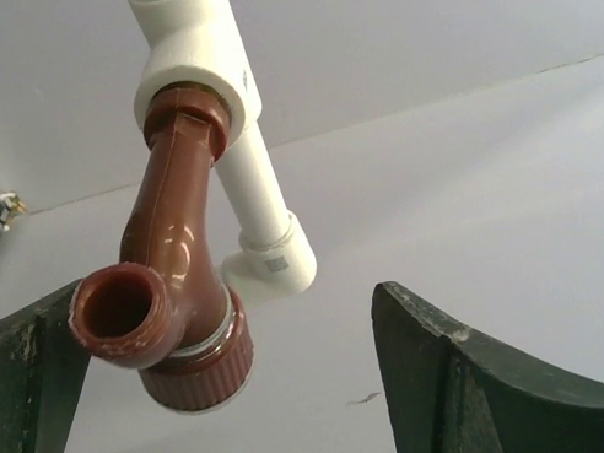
Is the dark reddish-brown faucet leftward or rightward of the gripper?
In this image, the dark reddish-brown faucet sits on the gripper's left.

